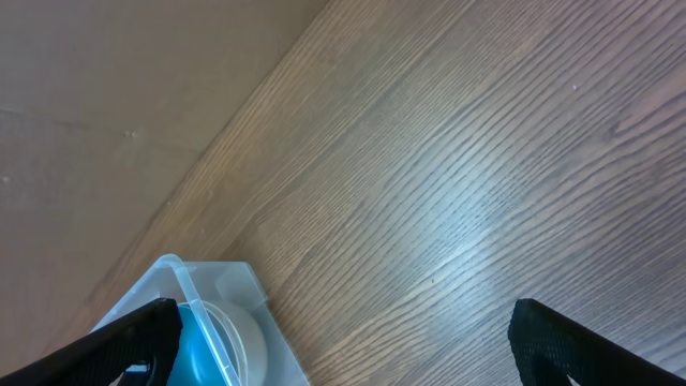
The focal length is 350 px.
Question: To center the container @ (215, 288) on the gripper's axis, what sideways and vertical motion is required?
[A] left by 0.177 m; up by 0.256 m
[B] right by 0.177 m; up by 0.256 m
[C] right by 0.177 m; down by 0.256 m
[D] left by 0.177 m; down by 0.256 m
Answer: D

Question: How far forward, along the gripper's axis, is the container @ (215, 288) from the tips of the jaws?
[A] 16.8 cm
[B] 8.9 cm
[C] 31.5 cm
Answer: C

